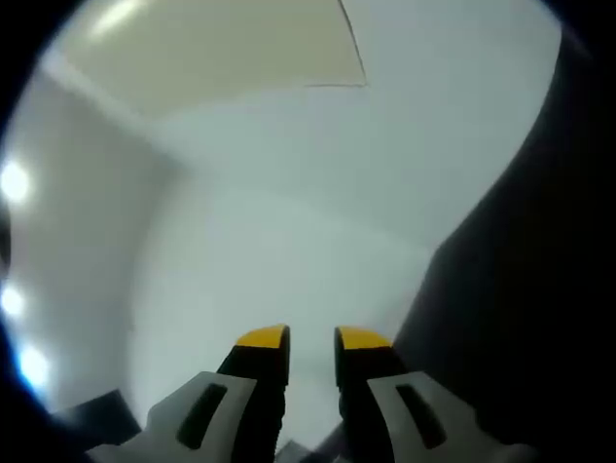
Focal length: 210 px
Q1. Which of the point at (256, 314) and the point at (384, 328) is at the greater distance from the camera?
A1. point at (256, 314)

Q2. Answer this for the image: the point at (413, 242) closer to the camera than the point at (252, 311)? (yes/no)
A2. Yes

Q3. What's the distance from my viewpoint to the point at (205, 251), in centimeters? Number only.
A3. 89.3

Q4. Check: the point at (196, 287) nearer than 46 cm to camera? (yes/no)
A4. No

